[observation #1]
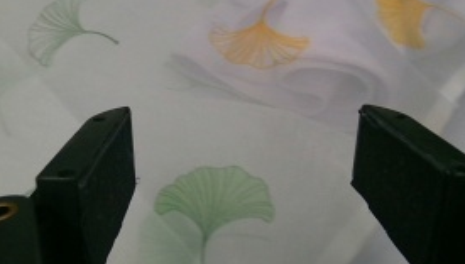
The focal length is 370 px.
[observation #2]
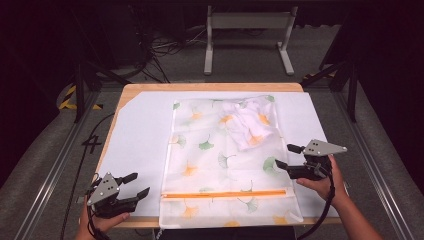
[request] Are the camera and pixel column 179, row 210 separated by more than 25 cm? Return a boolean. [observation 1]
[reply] False
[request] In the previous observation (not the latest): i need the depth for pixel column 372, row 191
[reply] 9.6 cm
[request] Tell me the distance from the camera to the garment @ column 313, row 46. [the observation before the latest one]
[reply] 19.5 cm
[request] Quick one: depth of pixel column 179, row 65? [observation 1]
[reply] 21.2 cm
